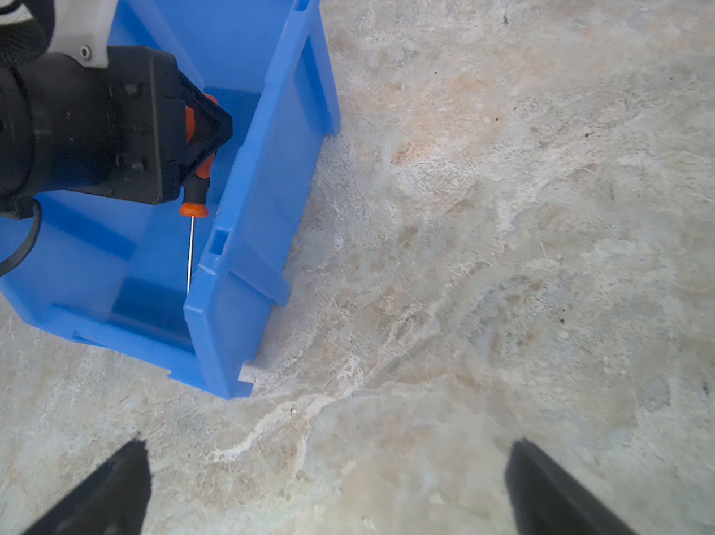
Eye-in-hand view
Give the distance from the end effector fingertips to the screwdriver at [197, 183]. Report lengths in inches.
8.4 inches
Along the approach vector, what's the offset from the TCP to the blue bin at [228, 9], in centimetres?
24.3 centimetres
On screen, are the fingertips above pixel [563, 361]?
no
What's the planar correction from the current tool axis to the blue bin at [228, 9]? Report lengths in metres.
left 0.068 metres, up 0.105 metres
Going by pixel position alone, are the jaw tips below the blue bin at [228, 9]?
yes
